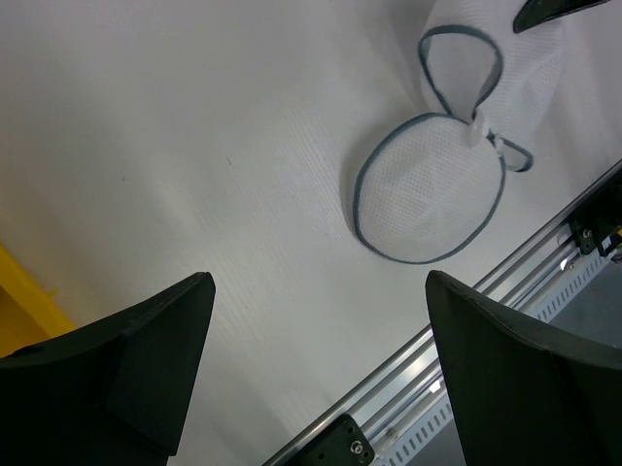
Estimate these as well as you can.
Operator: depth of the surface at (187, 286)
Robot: 12.5 centimeters
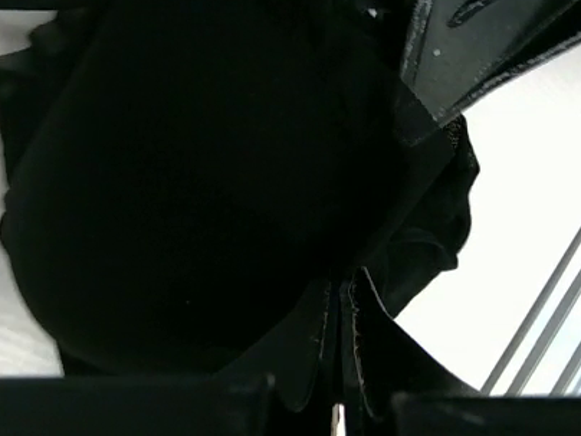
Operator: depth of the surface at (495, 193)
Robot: 26.1 centimeters
